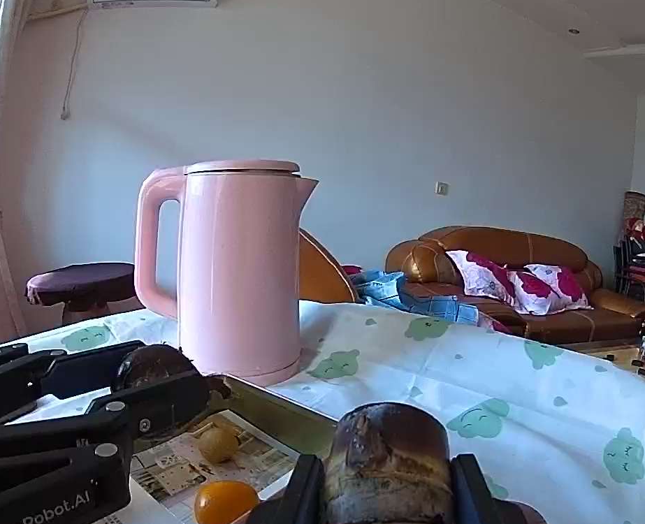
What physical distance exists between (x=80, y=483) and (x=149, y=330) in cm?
47.2

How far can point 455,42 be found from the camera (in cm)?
286.9

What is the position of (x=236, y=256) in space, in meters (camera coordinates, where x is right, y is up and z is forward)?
(-0.085, 0.007, 0.420)

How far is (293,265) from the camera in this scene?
0.456 metres

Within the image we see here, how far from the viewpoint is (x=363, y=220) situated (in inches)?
111.63

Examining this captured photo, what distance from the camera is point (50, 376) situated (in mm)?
155

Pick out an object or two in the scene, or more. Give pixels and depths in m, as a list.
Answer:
- bench [553,419]: 0.339 m
- cut dark chunk [386,467]: 0.091 m

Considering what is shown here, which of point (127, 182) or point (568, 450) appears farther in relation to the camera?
point (127, 182)

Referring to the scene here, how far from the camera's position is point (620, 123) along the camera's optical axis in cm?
360.7

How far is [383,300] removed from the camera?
4.794ft

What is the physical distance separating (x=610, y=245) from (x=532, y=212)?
4.282 ft

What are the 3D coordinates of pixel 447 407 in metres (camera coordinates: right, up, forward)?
(0.121, -0.140, 0.386)

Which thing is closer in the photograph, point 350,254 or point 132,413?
point 132,413

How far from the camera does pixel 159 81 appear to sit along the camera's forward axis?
2.270 metres

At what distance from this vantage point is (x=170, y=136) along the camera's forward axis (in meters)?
2.349

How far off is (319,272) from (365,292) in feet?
0.607

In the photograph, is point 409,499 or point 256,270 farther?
point 256,270

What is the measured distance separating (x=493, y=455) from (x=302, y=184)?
31.8cm
